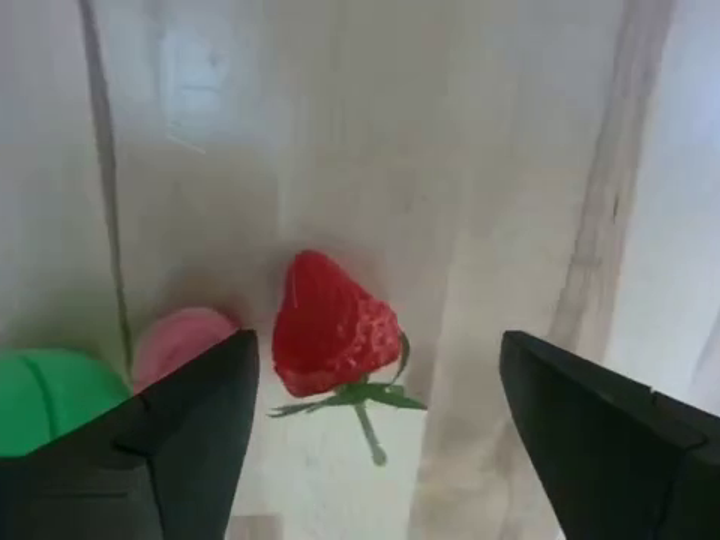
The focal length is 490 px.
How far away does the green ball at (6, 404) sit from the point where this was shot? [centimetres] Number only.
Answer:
9.4
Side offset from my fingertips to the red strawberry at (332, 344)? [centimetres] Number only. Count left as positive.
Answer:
+1.4
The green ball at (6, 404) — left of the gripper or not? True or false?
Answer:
true
